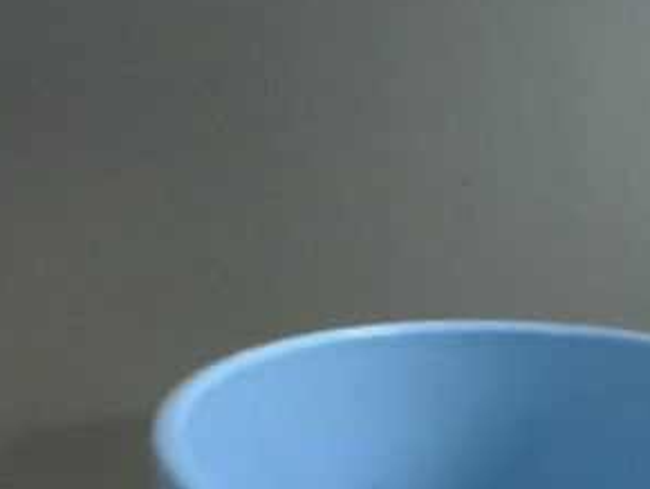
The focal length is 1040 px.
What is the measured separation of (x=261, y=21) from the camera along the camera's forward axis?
183 millimetres

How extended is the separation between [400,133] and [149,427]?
6.7cm

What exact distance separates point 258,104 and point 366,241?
0.03m

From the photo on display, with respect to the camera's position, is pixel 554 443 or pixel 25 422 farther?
pixel 25 422

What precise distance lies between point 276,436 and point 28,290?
0.05 metres

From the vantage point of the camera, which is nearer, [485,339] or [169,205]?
[485,339]

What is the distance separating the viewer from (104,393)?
0.17 m

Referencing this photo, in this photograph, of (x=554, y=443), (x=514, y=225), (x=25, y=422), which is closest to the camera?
(x=554, y=443)

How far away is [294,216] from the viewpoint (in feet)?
0.60

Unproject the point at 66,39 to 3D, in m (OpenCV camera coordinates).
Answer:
(-0.042, -0.033, 0.175)

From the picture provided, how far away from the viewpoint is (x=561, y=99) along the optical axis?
196mm

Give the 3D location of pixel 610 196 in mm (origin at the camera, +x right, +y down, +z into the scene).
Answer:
(55, -9, 197)

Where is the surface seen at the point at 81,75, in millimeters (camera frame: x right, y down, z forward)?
(-39, -27, 175)

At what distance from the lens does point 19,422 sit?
0.556 ft

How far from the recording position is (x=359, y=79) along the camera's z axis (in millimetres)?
187

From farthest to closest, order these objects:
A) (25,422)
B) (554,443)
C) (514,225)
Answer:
(514,225)
(25,422)
(554,443)

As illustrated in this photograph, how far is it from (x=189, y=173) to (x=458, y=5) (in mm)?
58

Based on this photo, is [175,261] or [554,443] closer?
[554,443]

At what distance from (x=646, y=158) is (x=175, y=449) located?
0.382 feet

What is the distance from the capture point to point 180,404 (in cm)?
14.1

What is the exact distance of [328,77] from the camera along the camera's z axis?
18.5 centimetres

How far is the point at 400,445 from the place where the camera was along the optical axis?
0.14m

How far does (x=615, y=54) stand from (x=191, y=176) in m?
0.09
